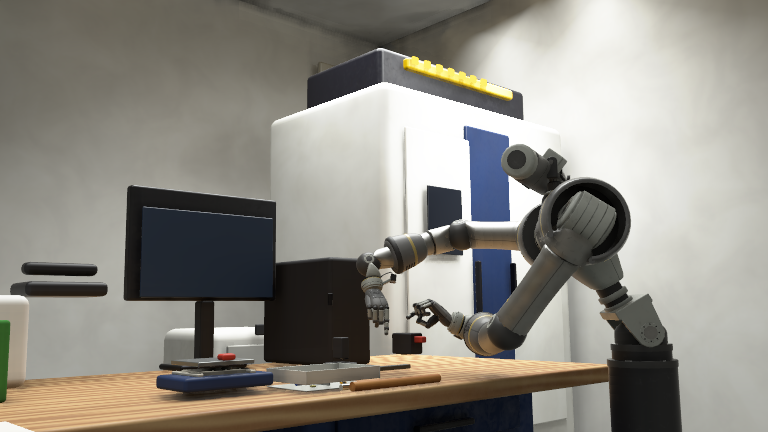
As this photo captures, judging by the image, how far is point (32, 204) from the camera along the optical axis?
3.786 meters

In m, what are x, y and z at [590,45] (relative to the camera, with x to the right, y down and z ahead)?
(1.226, -1.012, 4.253)

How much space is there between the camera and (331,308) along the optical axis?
2350 millimetres

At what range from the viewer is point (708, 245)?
143.57 inches

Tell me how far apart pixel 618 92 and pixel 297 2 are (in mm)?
2198

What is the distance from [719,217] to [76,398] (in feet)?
10.373

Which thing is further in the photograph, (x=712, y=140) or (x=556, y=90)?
(x=556, y=90)

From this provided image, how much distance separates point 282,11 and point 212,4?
1.730 ft

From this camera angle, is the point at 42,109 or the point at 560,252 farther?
the point at 42,109

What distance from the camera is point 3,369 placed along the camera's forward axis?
58.49 inches

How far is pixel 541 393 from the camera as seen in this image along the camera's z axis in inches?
149.85

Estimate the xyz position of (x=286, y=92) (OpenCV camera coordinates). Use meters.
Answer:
(-0.680, -0.861, 4.993)

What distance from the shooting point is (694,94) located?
3763 millimetres

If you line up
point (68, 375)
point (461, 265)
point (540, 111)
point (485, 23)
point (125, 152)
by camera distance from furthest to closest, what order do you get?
point (485, 23) → point (540, 111) → point (125, 152) → point (68, 375) → point (461, 265)

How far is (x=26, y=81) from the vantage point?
3832 millimetres

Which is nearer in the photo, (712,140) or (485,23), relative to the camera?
(712,140)

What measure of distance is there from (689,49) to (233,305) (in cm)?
304.3

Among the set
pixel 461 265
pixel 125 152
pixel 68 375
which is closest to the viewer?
pixel 461 265

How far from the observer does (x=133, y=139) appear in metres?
4.202

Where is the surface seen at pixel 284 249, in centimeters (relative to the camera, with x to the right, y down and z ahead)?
(-52.2, 17.6, 375.9)

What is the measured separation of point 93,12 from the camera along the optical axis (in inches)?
162.23

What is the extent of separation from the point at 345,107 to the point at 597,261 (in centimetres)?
210.9

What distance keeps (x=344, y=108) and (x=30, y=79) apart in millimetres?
1758
